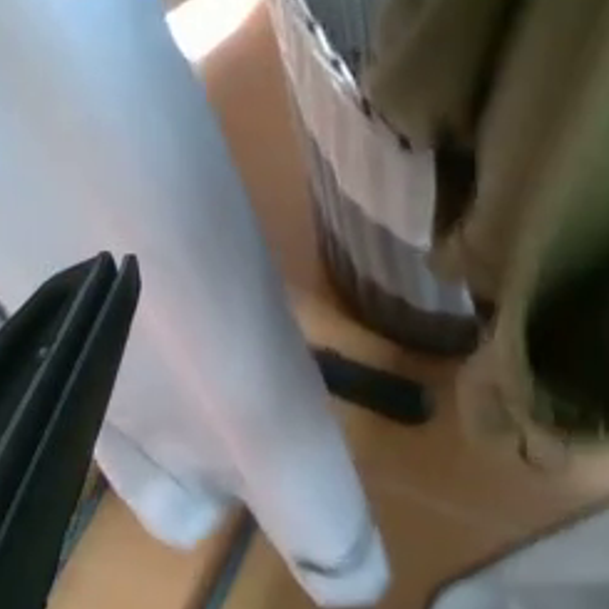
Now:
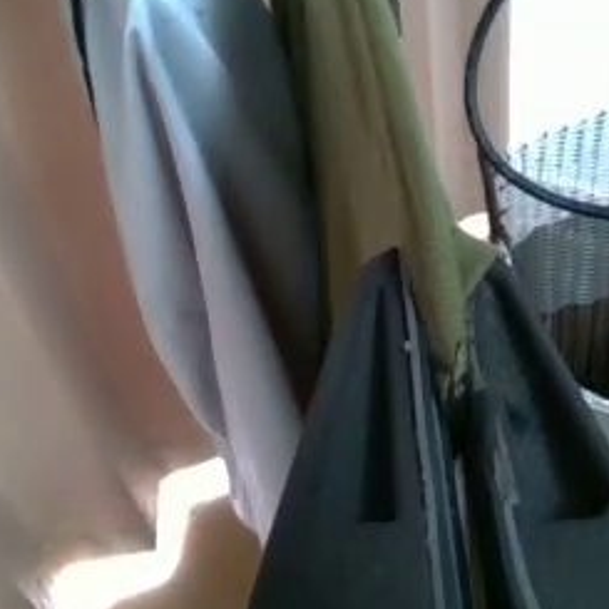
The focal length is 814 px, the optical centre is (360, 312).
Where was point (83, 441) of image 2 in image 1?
out of view
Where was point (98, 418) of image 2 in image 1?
out of view
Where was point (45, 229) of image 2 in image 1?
out of view
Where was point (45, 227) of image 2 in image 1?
out of view
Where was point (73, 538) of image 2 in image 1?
out of view
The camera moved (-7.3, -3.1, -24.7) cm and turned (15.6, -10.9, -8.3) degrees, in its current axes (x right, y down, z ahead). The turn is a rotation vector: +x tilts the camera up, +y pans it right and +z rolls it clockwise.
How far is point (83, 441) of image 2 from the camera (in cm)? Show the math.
Same point in image 1: out of view, so can't triangulate
Estimated depth ≈ 90.6 cm
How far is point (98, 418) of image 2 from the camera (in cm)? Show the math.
Same point in image 1: out of view, so can't triangulate
Estimated depth ≈ 90.8 cm
